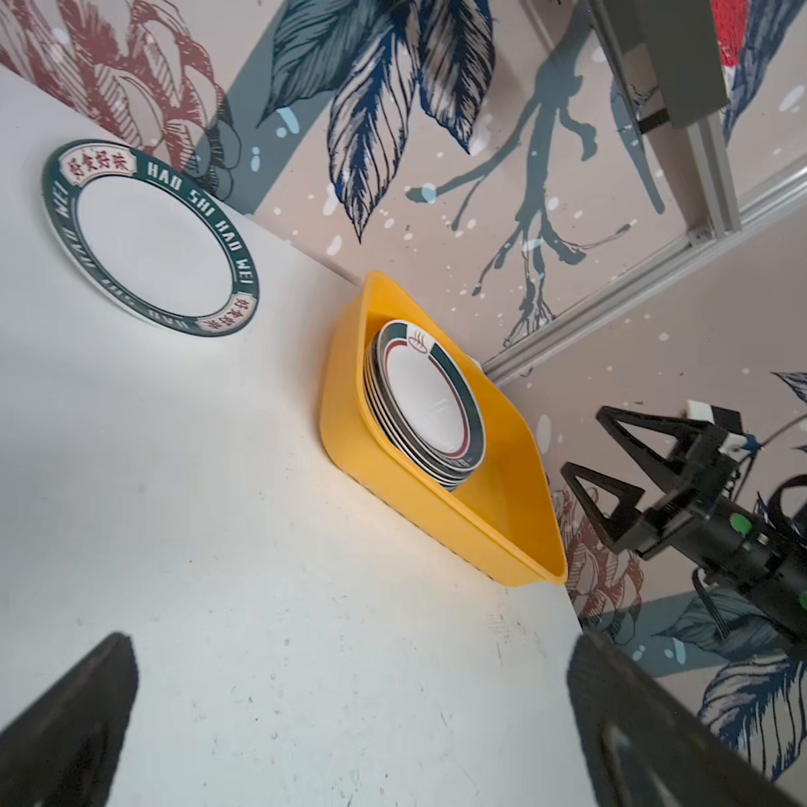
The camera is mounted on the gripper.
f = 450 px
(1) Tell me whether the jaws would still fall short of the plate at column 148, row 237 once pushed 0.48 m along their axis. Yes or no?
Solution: no
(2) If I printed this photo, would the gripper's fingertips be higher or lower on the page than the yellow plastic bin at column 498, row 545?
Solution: lower
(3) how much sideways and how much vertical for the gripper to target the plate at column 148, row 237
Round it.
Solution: 0.16 m left, 0.03 m up
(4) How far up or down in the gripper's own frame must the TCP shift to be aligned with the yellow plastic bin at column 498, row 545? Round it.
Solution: 0.24 m down
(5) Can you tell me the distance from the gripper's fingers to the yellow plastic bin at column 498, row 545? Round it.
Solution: around 0.39 m
